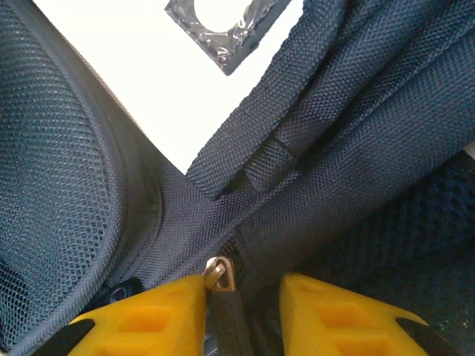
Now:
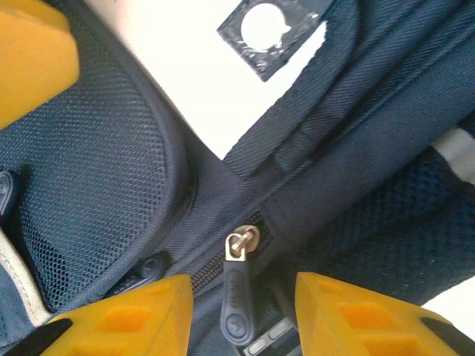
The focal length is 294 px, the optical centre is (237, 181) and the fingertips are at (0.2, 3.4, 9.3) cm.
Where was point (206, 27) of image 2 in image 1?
[151, 6]
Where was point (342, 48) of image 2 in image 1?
[326, 22]
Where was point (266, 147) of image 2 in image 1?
[233, 161]
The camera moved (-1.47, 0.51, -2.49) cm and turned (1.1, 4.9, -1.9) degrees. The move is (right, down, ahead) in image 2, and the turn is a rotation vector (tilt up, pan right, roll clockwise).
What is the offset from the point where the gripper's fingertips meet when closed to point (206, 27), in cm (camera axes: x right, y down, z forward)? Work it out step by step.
Match in image 1: (151, 6)
Lens distortion: small
With the camera's turn undone = (151, 6) rotated by (-1.1, -4.9, 1.9) degrees = (130, 6)
Disparity in x = 130 - 206 = -76 px
Pixels from centre = 130 - 237 = -107 px
Depth = (focal length × move right - pixels from centre × move ahead) / disparity = (294 × (-1.47) - (-107) × (-2.49)) / (-76) = (-432.18 - 266.43) / (-76) = -698.61 / (-76) = 9.2 cm
Right of the camera = (x - centre x) × depth / focal length = (206 - 237) × 9.2 / 294 = -1.0 cm
Down from the camera = (y - centre y) × depth / focal length = (27 - 181) × 9.2 / 294 = -4.8 cm
From the fingertips = (right, down, depth) - fingertips = (-1.0, -4.8, 9.2) - (0.2, 3.4, 9.3) = (-1.2, -8.2, -0.1) cm
Between the fingers? no
